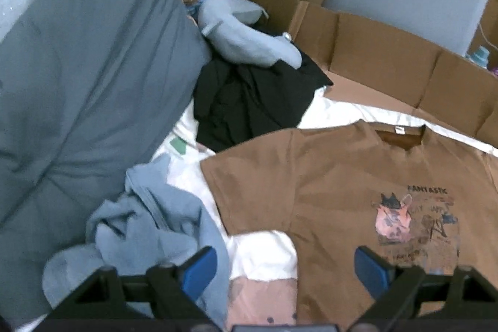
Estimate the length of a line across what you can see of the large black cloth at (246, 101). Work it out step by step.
Real size: about 25.4 cm
Opposite edges: (194, 104), (312, 99)
Size in pixels = sqrt((312 - 194)^2 + (104 - 99)^2) = 118 px
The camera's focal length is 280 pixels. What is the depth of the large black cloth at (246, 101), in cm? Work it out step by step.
Distance = focal length * real size / size in pixels = 280 * 25.4 / 118 = 60.3 cm
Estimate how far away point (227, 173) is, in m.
0.519
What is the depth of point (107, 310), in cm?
6.2
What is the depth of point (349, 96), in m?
0.723
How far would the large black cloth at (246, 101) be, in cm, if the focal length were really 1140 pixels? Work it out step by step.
Distance = focal length * real size / size in pixels = 1140 * 25.4 / 118 = 245.4 cm
